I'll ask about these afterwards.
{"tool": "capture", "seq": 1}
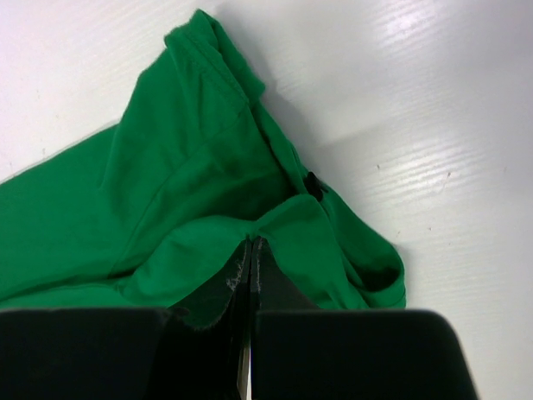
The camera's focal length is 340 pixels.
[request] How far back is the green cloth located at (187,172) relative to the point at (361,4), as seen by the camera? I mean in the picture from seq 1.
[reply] Close to 5 centimeters.
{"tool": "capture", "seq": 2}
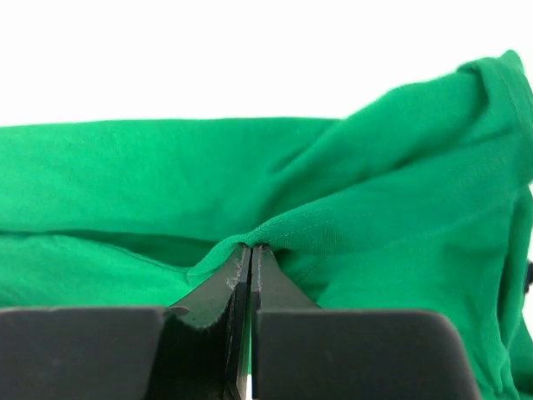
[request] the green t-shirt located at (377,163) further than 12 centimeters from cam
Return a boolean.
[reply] True
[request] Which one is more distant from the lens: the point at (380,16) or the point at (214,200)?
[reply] The point at (214,200), it's more distant.
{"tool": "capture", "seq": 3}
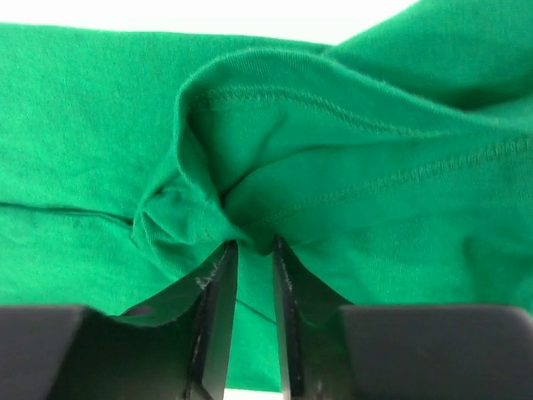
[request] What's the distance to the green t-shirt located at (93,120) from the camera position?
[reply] It's 15 centimeters away.
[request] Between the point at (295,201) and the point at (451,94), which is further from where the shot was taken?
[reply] The point at (295,201) is further.
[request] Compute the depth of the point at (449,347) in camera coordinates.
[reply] Approximately 3 centimeters.
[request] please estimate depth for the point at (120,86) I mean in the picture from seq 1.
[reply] Depth: 23 centimeters.
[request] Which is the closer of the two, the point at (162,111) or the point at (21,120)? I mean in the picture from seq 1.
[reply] I'd say the point at (162,111).
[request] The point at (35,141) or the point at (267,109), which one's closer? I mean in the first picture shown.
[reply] It looks like the point at (267,109) is nearer.
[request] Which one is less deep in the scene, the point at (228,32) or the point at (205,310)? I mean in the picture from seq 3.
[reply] The point at (205,310), by the look of it.
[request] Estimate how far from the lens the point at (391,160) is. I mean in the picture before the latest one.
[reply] Approximately 18 centimeters.
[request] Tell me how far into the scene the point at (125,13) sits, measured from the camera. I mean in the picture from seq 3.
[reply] 13 centimeters from the camera.
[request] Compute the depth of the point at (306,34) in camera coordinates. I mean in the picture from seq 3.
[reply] 13 centimeters, roughly.
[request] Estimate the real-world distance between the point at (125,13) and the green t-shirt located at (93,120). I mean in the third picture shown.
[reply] 5 centimeters
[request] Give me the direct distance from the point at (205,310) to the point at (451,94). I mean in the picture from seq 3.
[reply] Somewhere around 10 centimeters.
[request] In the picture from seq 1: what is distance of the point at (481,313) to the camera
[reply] 24 centimeters.
